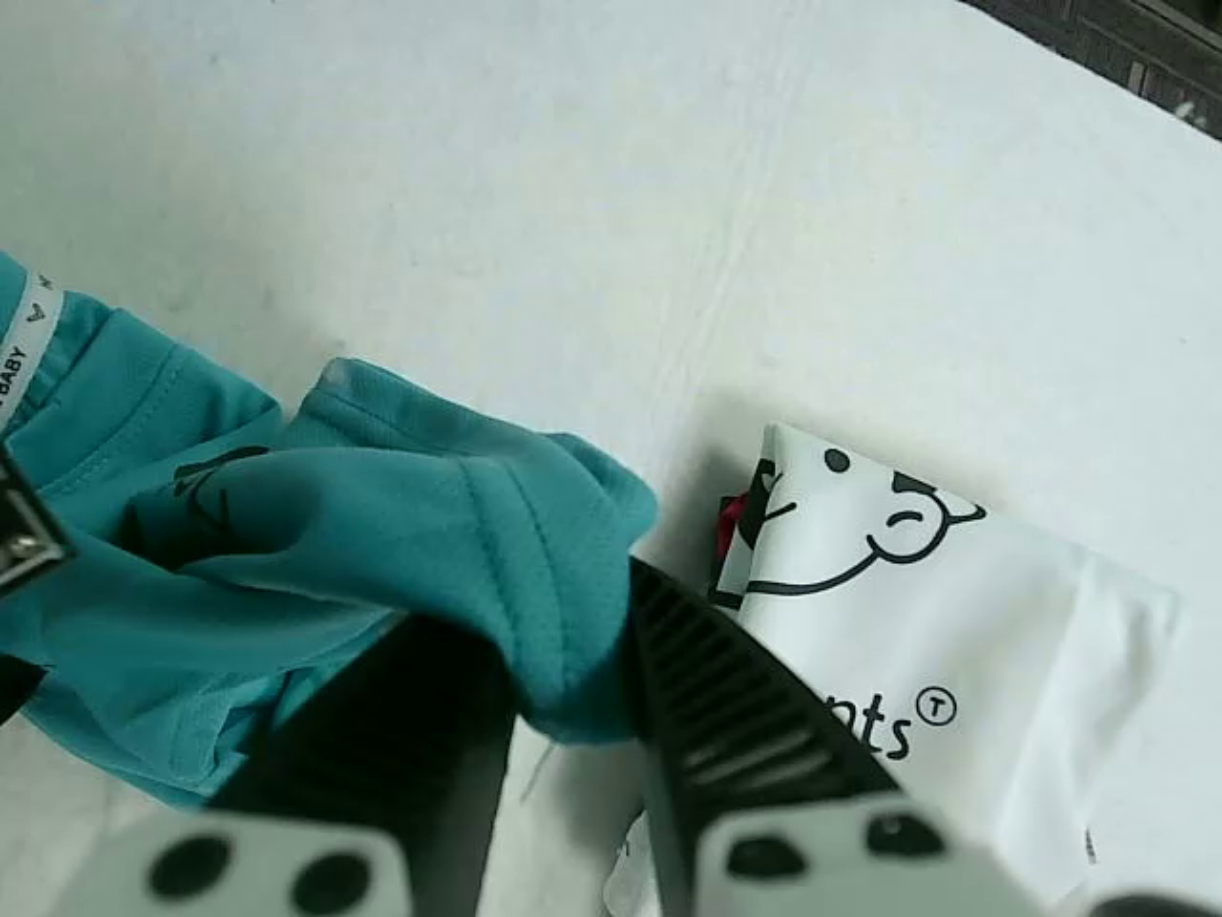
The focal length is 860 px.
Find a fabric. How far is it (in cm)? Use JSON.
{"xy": [990, 654], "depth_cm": 27.3}
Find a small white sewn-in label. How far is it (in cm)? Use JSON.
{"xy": [31, 329], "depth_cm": 23.8}
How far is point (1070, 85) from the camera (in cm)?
37.7
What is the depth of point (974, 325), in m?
0.351
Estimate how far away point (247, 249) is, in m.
0.278
